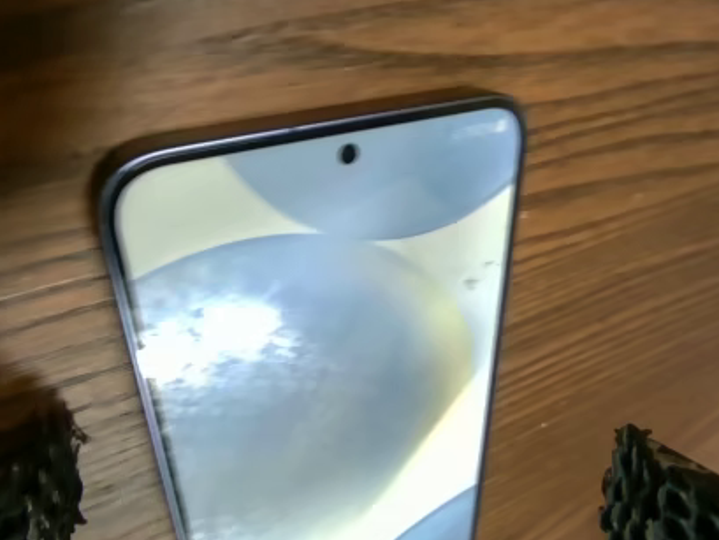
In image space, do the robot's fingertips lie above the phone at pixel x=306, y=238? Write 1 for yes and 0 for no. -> 0
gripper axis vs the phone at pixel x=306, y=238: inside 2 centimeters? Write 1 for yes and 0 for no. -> 0
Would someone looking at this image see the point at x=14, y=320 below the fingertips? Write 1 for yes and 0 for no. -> 0
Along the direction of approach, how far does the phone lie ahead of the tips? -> ~1.9 centimeters
